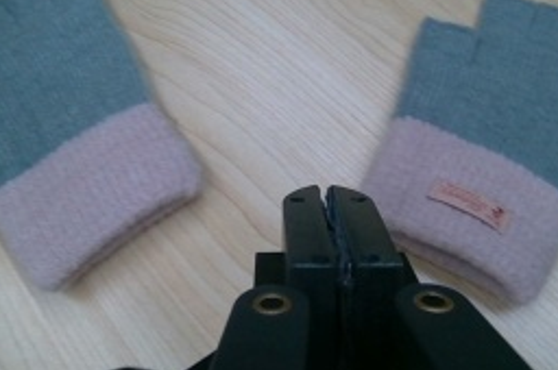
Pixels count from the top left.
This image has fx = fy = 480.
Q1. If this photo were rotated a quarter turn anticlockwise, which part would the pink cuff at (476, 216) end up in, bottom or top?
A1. top

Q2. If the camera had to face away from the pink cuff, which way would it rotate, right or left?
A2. left

